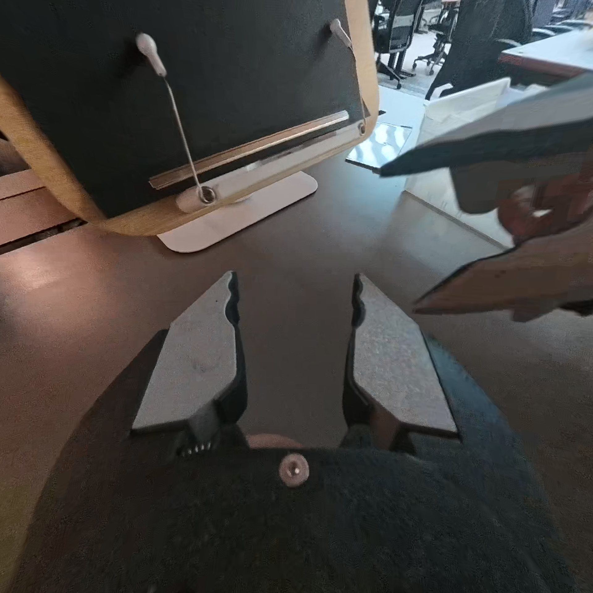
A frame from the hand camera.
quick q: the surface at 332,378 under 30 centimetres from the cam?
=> yes
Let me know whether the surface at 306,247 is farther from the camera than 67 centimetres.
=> no
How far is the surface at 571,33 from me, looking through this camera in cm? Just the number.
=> 151.1
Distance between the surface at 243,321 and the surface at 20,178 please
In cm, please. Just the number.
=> 39.4
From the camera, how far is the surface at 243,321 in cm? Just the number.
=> 22.3
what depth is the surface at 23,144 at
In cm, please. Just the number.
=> 13.3
